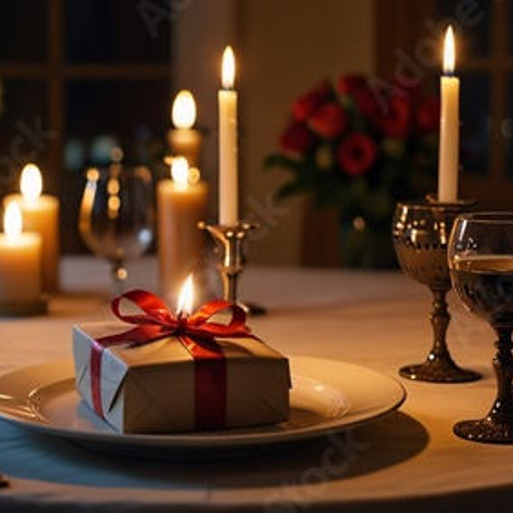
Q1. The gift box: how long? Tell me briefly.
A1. It's 0.15 m long.

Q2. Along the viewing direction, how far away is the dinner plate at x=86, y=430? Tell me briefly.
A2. The camera is 1.44 m from the dinner plate at x=86, y=430.

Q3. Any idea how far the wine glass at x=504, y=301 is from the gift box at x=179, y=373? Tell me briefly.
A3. 0.23 m

